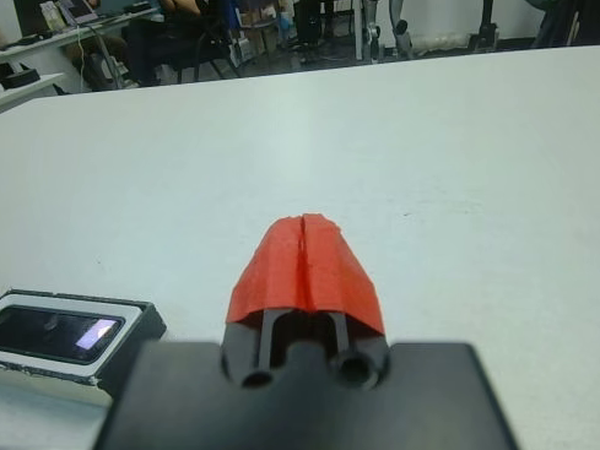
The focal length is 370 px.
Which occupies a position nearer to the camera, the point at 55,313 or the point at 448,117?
the point at 55,313

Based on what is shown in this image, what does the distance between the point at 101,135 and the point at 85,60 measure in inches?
112.15

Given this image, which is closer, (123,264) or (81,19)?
(123,264)

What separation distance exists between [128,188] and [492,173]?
335mm

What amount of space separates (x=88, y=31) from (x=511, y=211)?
10.034ft

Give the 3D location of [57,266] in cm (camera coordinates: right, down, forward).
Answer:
(-18.1, 3.1, 27.1)

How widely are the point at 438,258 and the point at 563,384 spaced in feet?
0.298

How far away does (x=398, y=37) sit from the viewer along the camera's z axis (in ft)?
9.014

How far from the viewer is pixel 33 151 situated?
532mm

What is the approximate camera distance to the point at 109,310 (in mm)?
190

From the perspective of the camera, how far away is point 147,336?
0.608ft

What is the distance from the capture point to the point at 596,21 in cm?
167.2

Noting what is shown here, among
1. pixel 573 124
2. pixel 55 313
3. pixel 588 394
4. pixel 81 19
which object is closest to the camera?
pixel 588 394

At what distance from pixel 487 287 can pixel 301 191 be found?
167mm

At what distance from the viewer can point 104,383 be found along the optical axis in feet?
0.519

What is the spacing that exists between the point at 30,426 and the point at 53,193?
299 mm

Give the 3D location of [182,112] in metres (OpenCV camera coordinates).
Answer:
(-0.179, -0.170, 0.574)

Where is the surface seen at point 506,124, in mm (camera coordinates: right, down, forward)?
(200, -97, 364)

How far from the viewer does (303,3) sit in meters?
3.159

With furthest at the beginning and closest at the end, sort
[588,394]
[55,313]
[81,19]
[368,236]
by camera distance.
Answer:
[81,19] → [368,236] → [55,313] → [588,394]

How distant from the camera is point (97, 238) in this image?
11.73 inches

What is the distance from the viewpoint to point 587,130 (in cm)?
32.8

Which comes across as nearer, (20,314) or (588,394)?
(588,394)
